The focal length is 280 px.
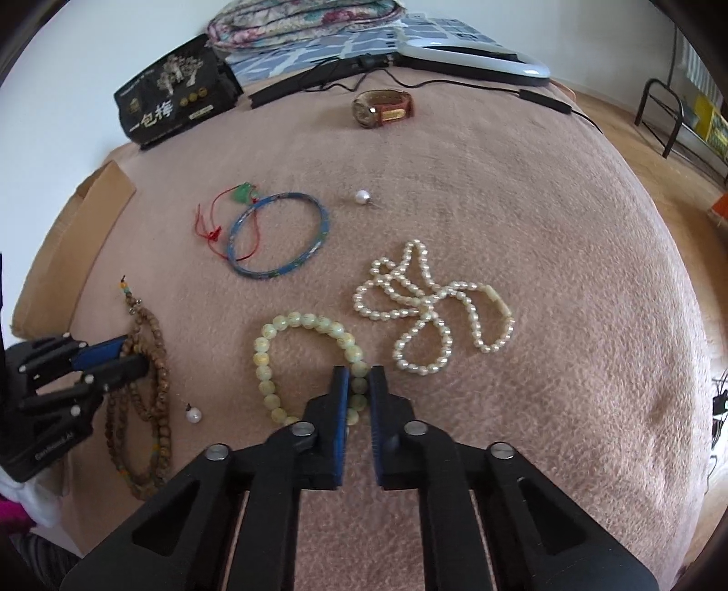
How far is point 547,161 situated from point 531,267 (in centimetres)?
11.4

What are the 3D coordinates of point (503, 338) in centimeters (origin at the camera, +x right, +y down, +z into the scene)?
(6.6, 1.6, 11.5)

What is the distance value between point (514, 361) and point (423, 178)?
12.7 centimetres

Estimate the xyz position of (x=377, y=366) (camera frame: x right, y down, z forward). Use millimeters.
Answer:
(8, 27, 118)

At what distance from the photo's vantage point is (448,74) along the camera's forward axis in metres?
0.26

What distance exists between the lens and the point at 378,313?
13.0 centimetres

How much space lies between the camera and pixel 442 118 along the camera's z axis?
0.21m

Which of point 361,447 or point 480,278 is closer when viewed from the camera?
point 361,447

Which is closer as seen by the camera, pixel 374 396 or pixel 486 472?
pixel 486 472

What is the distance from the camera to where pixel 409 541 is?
8.4 cm

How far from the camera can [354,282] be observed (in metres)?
0.14

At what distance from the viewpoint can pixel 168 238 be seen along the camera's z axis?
0.20m

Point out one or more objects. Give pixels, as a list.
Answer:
- pale green bead bracelet (291,321)

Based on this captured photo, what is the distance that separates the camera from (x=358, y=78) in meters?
0.29

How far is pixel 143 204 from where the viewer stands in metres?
0.25

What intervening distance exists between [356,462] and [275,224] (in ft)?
0.48

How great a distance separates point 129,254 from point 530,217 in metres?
0.34

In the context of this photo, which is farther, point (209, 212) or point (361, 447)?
point (209, 212)
